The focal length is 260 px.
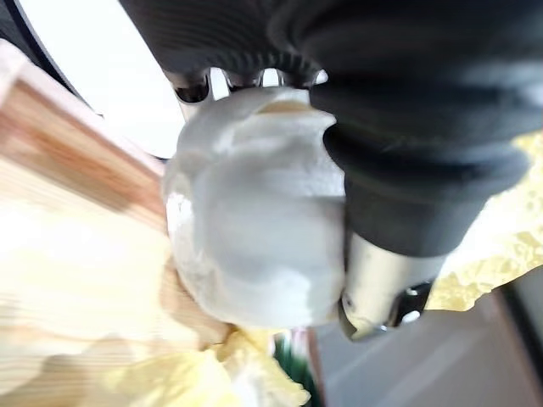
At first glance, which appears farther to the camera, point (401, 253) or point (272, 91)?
point (272, 91)

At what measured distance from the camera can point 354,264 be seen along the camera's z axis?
0.260 ft

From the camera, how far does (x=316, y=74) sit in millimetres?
112

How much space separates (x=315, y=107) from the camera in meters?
0.06

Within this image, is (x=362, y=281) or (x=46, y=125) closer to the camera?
(x=362, y=281)

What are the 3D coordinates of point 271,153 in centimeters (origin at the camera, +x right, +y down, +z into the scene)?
(-0.3, -1.9, 8.5)

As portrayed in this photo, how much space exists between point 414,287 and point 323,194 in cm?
3.8

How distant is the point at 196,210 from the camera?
0.293 ft

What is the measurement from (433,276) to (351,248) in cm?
2.3

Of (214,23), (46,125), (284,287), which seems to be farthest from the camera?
(46,125)

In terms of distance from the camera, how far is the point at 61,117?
12.0 cm

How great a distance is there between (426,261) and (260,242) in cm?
4.7

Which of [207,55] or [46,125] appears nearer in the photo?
[207,55]

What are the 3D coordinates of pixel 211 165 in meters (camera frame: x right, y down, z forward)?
(-0.023, -0.016, 0.088)

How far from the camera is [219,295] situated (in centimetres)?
9.4

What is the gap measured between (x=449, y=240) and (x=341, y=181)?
1.31 inches

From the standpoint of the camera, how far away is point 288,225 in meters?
0.08

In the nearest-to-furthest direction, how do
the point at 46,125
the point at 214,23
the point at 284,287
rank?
the point at 214,23 → the point at 284,287 → the point at 46,125

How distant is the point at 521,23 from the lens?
0.04 m

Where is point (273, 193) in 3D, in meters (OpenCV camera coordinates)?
(-0.002, -0.005, 0.079)

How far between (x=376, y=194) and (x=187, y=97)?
0.282ft

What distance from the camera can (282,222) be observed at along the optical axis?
79mm

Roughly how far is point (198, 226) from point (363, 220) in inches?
2.17
